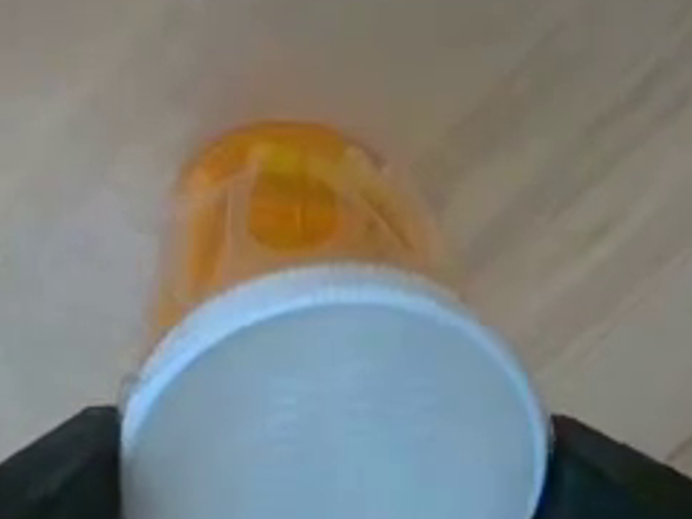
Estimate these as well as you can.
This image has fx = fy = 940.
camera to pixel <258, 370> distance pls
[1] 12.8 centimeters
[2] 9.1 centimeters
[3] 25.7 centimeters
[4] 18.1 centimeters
2

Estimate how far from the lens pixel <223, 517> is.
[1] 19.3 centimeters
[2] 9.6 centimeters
2

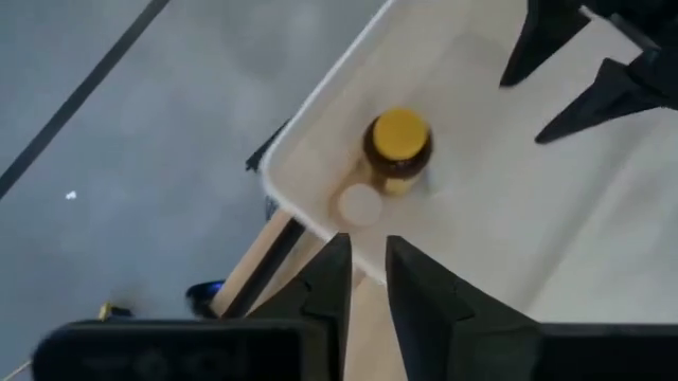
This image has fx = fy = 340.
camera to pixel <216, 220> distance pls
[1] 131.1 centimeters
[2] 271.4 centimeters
1

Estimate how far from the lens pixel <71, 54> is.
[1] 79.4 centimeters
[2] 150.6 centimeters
2

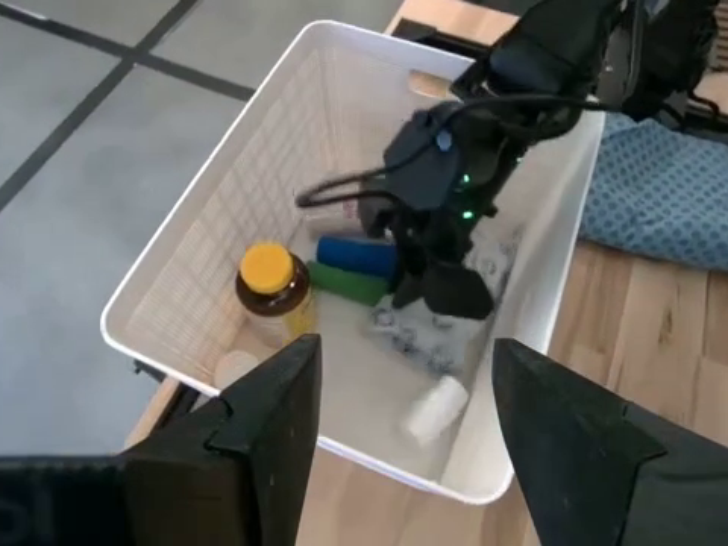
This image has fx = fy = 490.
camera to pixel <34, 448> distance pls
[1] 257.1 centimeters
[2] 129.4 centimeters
2

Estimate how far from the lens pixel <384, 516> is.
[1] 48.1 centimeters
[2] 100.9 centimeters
1

